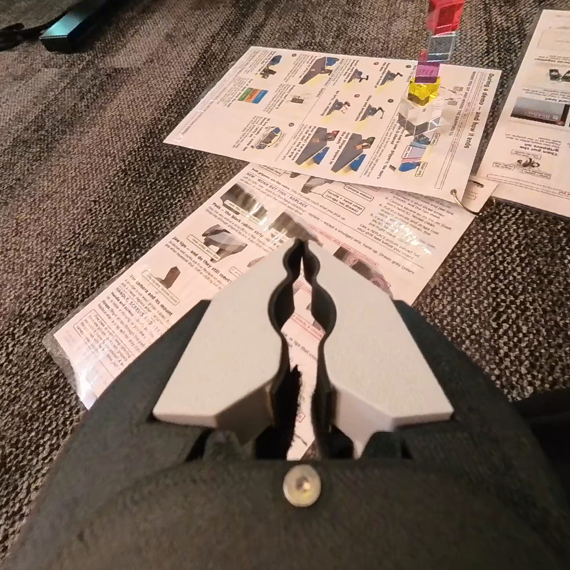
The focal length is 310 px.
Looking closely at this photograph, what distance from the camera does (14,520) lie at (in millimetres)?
280

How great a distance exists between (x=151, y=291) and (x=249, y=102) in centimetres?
34.4

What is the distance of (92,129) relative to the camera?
0.541 metres

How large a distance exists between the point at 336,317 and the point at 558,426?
240mm

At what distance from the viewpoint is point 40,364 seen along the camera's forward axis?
0.345m

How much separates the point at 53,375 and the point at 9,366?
5.7 cm

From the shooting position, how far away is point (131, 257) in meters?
0.390

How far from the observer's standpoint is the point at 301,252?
13.9cm

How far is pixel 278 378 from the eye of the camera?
7.4cm

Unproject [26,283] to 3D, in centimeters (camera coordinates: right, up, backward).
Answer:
(-31.2, 0.4, -40.3)

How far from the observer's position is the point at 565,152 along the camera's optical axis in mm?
332

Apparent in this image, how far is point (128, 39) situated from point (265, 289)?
0.864 m

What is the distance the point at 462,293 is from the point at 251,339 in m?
0.272

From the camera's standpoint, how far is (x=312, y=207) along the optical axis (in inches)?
14.62

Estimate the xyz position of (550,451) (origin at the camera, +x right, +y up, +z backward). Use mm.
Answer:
(187, -116, -209)

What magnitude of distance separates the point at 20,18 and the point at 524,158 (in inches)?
49.27

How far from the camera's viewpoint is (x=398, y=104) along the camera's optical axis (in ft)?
1.398

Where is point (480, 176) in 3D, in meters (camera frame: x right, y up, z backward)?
(0.229, 0.126, -0.340)
